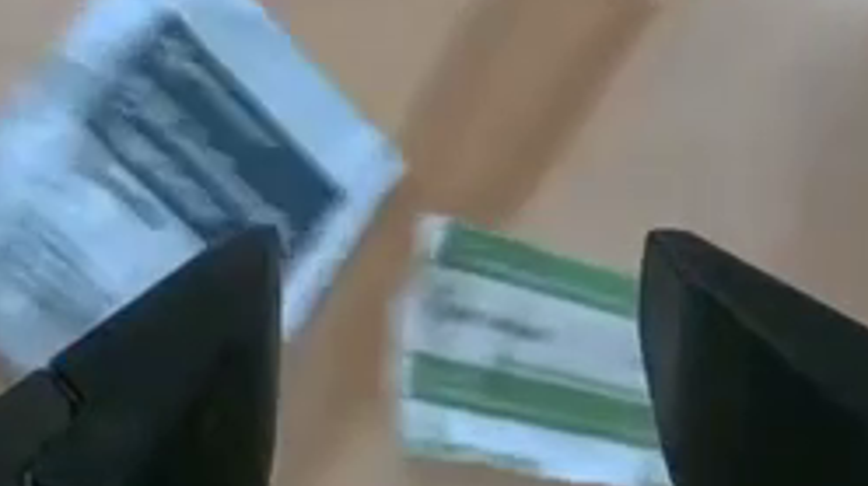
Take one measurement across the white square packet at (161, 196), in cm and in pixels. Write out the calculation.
Physical size: about 5.6 cm
Endpoints: (12, 368), (295, 44)
Size in pixels = sqrt((295 - 12)^2 + (368 - 44)^2) = 430 px
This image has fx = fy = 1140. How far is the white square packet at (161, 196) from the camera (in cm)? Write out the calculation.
Distance = focal length * physical size / size in pixels = 1140 * 5.6 / 430 = 14.8 cm
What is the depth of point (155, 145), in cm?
14.5
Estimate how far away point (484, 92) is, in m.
0.18
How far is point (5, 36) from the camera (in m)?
0.14
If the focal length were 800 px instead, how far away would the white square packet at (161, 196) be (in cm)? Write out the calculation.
Distance = focal length * physical size / size in pixels = 800 * 5.6 / 430 = 10.4 cm
